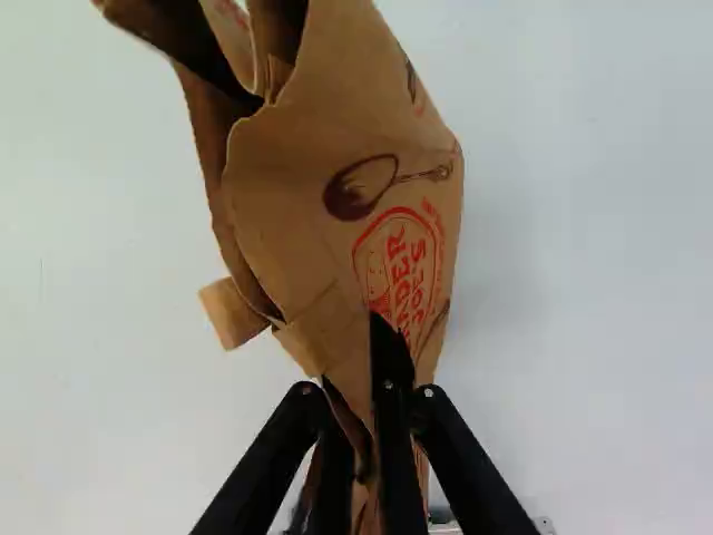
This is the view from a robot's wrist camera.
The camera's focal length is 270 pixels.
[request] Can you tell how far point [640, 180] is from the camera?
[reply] Approximately 36.7 cm.
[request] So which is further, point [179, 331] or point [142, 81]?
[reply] Point [179, 331].
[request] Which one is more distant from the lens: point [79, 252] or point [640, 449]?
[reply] Point [640, 449].
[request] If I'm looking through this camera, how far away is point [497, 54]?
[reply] Approximately 32.5 cm.
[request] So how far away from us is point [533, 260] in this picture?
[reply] Approximately 40.2 cm.
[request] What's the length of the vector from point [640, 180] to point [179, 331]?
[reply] Approximately 74.4 cm.
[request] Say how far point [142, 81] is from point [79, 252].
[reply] Approximately 27.5 cm.
